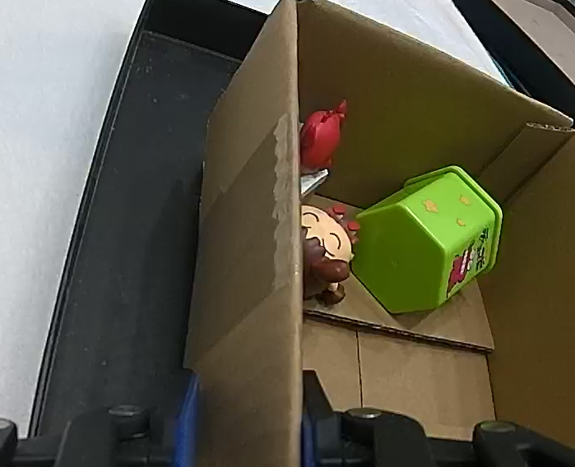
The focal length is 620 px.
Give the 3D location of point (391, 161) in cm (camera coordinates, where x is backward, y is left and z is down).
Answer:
(-28.7, -4.9, -3.4)

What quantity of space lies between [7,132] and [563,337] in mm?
262

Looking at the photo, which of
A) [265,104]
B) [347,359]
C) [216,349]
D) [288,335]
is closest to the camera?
[288,335]

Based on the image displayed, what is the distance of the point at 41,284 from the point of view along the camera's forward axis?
0.721 feet

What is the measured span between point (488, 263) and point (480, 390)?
2.37 inches

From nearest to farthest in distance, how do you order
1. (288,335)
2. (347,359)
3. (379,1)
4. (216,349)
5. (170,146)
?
(288,335)
(216,349)
(347,359)
(170,146)
(379,1)

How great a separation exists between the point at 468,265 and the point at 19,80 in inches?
8.96

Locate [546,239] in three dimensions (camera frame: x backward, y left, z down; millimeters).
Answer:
(-273, -123, 3)

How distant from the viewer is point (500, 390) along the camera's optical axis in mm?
275

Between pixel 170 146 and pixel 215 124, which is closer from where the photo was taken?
pixel 215 124

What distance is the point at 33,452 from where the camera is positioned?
0.09 metres

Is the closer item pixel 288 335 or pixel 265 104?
pixel 288 335

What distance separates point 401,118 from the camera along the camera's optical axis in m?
0.27

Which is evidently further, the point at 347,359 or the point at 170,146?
the point at 170,146

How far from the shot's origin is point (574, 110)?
1.813ft

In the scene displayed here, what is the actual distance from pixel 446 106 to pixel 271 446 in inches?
7.38

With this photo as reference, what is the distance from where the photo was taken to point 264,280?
0.505 feet

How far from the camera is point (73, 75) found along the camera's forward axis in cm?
29.2

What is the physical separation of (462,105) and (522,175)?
0.06 meters

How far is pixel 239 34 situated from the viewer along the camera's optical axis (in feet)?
1.10

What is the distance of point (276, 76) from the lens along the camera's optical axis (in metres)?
0.19

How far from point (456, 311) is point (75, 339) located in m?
0.18

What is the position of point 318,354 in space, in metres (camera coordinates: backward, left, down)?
(-0.249, -0.013, 0.050)
